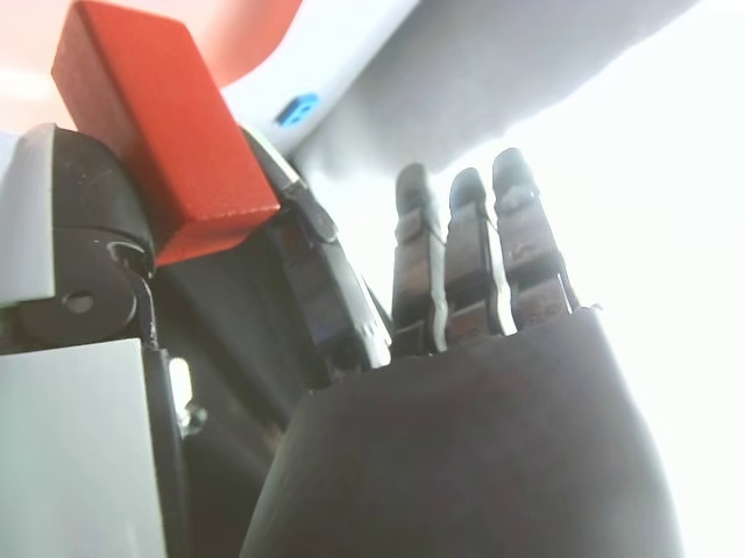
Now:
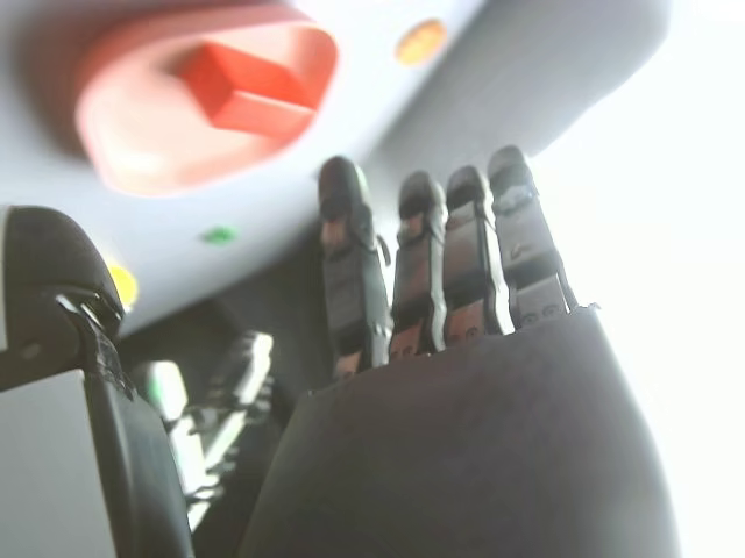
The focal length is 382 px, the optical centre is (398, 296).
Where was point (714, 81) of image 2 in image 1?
out of view
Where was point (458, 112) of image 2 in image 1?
[456, 41]
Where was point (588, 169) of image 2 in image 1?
[606, 124]
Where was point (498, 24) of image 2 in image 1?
out of view
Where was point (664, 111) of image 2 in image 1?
[708, 58]
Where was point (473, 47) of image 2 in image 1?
out of view
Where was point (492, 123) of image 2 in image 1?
[498, 59]
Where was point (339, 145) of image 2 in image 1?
[306, 75]
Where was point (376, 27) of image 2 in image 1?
out of view
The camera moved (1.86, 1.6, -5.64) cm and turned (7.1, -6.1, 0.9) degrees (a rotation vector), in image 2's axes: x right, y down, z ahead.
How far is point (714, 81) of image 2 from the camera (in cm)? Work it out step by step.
In image 1: out of view, so can't triangulate
Estimated depth ≈ 26.5 cm
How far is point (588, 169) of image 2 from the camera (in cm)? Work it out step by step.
In image 1: (606, 124)
Lens distortion: small
Without the rotation = (606, 124) rotated by (-7.1, 6.1, -0.9) degrees = (648, 166)
Shift in x = 648 - 588 = 60 px
Pixels from centre = 648 - 398 = 250 px
Depth = (focal length * move right - pixels from centre * move ahead) / shift = (382 * 1.86 - 250 * (-5.64)) / 60 = (710.52 - (-1410)) / 60 = 2120.52 / 60 = 35.3 cm
